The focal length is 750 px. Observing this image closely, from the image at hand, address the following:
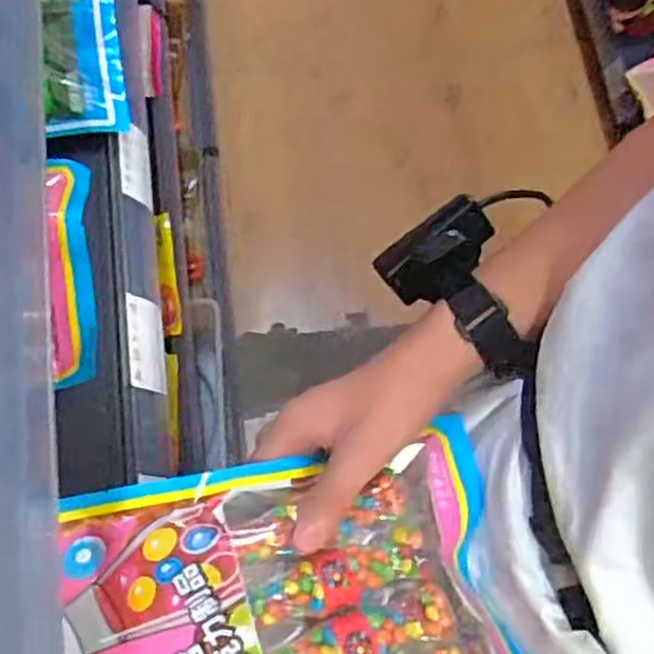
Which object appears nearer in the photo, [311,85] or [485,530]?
[485,530]

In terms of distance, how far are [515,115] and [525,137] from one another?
66 millimetres

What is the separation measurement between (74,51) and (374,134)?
4.754ft

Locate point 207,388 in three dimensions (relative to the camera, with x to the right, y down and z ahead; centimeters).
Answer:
(-19.5, 9.8, 118.3)

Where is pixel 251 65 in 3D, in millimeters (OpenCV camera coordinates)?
(-187, -624, 1797)

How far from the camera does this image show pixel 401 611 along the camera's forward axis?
1.297 ft

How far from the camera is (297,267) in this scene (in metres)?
2.016

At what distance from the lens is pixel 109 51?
0.582 metres

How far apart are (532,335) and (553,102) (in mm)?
1618

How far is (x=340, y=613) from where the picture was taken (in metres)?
0.387

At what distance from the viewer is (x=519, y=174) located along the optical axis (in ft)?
6.697

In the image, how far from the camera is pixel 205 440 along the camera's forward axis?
1182 mm

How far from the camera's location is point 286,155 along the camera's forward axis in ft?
6.358

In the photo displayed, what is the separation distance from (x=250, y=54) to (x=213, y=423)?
99.3 cm

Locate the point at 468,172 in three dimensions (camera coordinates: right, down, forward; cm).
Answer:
(36.8, -41.2, 204.8)

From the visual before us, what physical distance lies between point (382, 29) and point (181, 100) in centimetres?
60.2

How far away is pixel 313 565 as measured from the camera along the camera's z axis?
1.280 feet

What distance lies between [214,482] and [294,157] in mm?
1630

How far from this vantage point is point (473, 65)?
6.151ft
